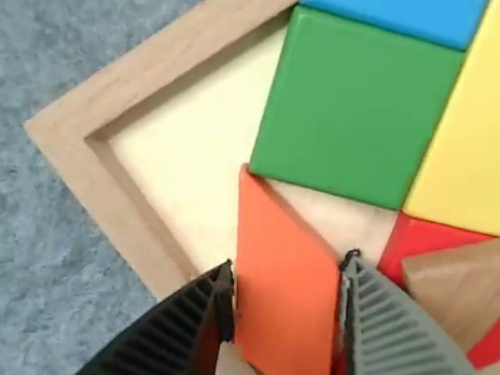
Prompt: What's the z-distance of the bare-wood triangle from the camera (inches)?
Response: 4.2

Prompt: What's the z-distance of the tilted orange parallelogram from the camera (inches)?
Response: 4.6

Prompt: What's the z-distance of the green square from the camera (inches)?
Response: 3.9

Prompt: Let's figure out how wide the green square is. Give it in inches.
Response: 1.4

Prompt: Checking: how far is the bare-wood triangle at (x=481, y=277) from the green square at (x=362, y=108) (inches)?
Response: 1.8

